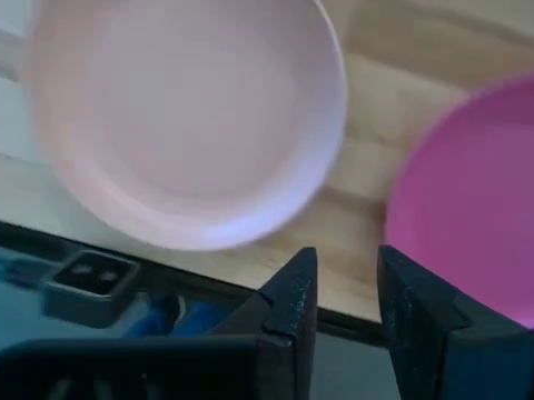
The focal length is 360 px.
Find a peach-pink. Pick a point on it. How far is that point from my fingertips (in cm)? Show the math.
Where the fingertips would meet: pixel (348, 261), depth ≈ 10.9 cm
Peach-pink: pixel (184, 111), depth ≈ 24.6 cm
Ahead = object depth - fingertip depth = 24.6 - 10.9 = 13.7 cm
Right of the fingertips ≈ -9.9 cm
Down from the fingertips ≈ -7.9 cm
Total distance = √(ahead² + right² + down²) = √(13.7² + (-9.9)² + (-7.9)²) = 18.7 cm
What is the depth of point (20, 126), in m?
0.249
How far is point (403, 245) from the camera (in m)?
0.261
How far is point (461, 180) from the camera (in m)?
0.256
